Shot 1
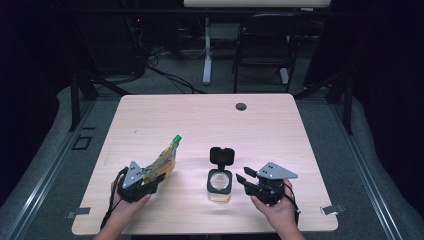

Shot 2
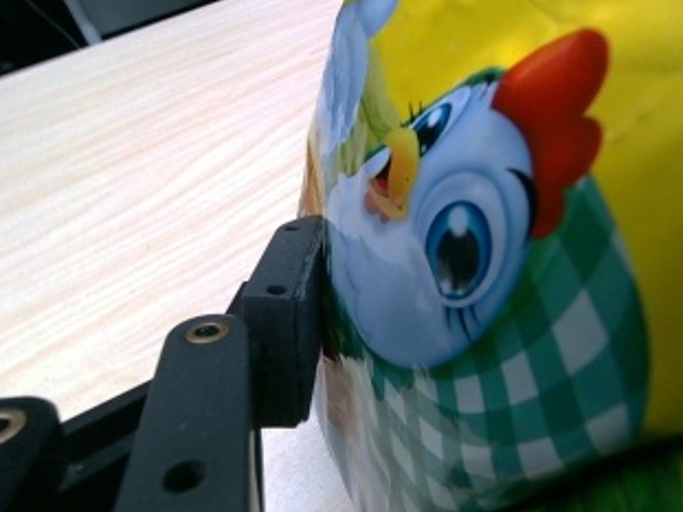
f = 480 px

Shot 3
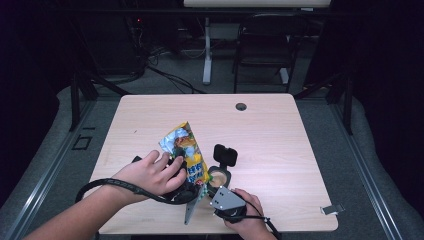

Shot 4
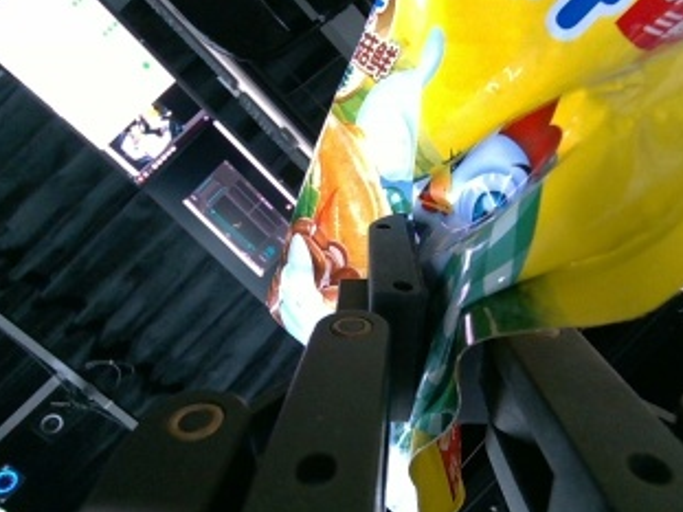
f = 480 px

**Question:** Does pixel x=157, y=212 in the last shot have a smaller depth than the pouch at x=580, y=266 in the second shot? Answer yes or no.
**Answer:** no

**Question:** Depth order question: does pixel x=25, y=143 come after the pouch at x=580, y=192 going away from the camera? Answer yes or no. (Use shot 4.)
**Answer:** yes

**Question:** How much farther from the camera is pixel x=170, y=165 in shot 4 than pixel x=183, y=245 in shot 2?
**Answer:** 179.1 cm

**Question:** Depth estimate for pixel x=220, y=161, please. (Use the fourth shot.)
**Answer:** approx. 202.8 cm

